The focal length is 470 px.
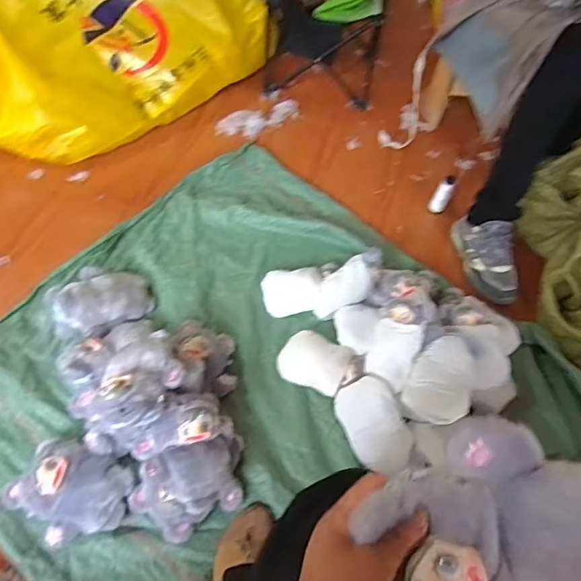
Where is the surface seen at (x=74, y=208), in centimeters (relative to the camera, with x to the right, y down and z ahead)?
(-55.3, -21.1, 120.0)

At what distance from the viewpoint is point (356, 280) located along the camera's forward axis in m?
0.980

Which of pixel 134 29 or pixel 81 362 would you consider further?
pixel 134 29

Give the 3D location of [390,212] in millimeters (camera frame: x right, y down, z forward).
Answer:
(272, -211, 1272)

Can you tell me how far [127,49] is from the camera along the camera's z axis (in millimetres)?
1263

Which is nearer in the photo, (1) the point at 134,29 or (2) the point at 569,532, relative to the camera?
(2) the point at 569,532

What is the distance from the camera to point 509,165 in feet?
3.416

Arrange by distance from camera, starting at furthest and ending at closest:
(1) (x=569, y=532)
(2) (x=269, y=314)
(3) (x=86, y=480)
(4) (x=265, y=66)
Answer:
(4) (x=265, y=66)
(2) (x=269, y=314)
(3) (x=86, y=480)
(1) (x=569, y=532)

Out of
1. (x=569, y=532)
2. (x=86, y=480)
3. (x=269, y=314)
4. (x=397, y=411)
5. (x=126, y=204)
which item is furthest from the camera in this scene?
(x=126, y=204)

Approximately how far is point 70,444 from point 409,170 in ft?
3.631

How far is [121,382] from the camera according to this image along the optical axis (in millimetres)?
761

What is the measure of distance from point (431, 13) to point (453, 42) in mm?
745

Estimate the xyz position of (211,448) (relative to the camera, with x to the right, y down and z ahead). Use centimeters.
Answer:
(-13.4, 26.7, 79.0)

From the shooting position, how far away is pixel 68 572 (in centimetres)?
75.1

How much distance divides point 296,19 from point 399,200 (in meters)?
0.582

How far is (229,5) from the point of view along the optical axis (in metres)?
1.335

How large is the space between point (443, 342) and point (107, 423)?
0.606 m

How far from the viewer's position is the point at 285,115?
139.2 cm

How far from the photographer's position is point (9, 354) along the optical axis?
92.3 centimetres

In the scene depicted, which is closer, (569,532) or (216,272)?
(569,532)

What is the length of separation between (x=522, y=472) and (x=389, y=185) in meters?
1.069

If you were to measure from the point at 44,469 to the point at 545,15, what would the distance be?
47.86 inches

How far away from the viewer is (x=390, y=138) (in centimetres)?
135.1
